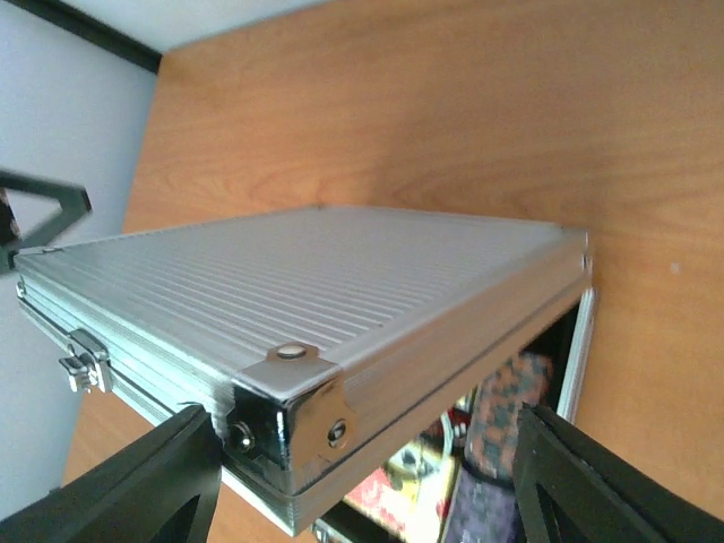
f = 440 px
Query: Pick the farther one: pixel (328, 128) or pixel (232, 98).
Result: Pixel (232, 98)
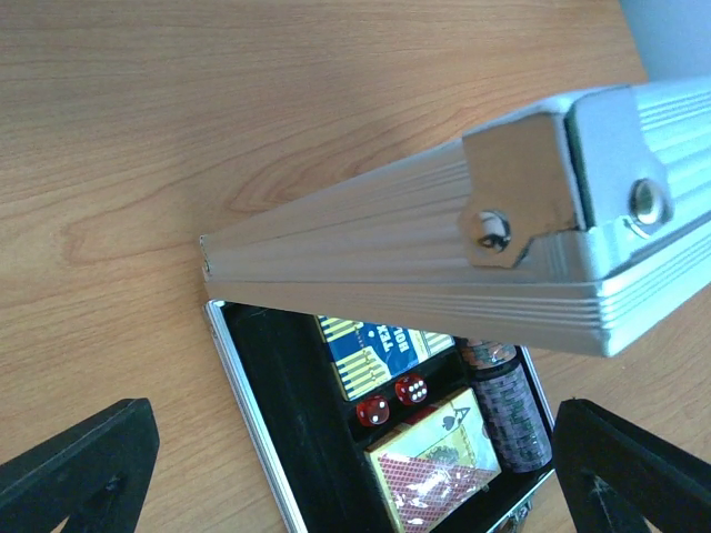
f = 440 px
Query: Pick the farther one: pixel (239, 396) or pixel (586, 365).
Result: Pixel (586, 365)
